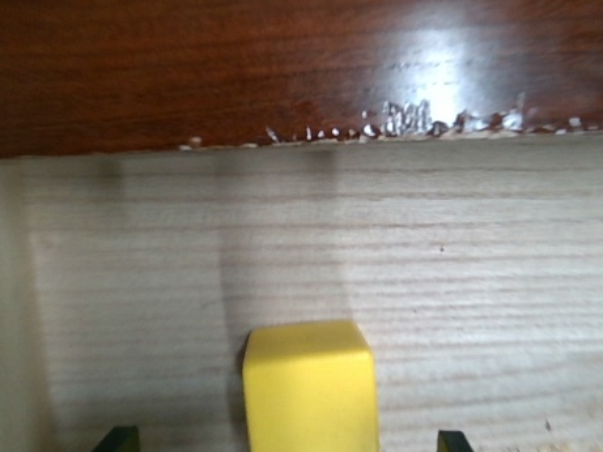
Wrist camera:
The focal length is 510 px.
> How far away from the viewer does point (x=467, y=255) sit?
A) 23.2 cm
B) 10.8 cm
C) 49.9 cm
A
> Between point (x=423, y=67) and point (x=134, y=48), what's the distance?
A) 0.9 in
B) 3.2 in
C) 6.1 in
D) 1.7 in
B
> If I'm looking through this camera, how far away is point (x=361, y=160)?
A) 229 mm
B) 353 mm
A
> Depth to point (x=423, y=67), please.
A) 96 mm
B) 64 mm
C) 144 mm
C
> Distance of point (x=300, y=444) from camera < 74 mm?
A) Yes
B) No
B
